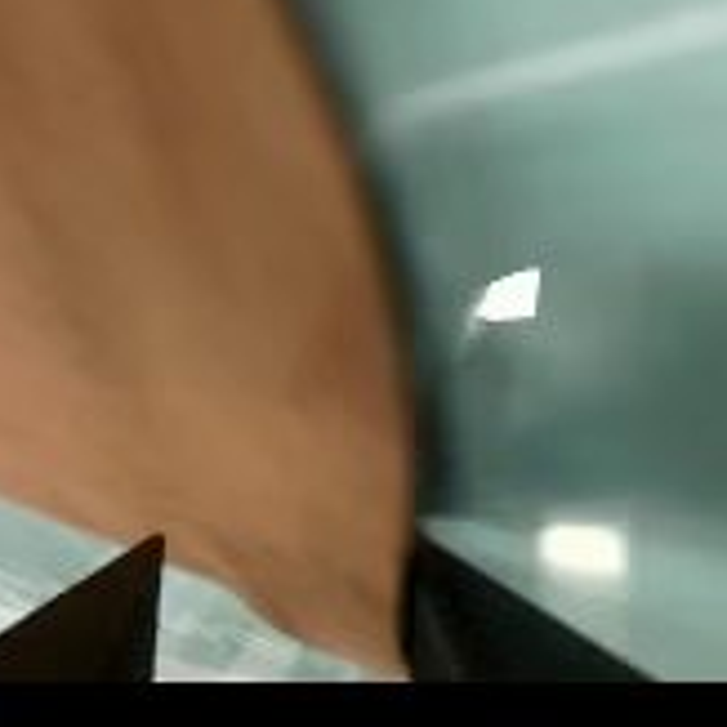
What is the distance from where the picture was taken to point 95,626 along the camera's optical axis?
145mm

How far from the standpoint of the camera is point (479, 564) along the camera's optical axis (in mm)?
189

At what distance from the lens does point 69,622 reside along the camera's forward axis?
145 mm

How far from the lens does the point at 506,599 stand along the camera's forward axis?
6.36 inches

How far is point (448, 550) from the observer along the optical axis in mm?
185

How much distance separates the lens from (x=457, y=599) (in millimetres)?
166

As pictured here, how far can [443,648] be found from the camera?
17.0cm

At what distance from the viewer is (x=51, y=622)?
145 millimetres

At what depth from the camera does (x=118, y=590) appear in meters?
0.159

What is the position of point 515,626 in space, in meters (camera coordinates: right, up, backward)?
(0.022, -0.038, -0.152)
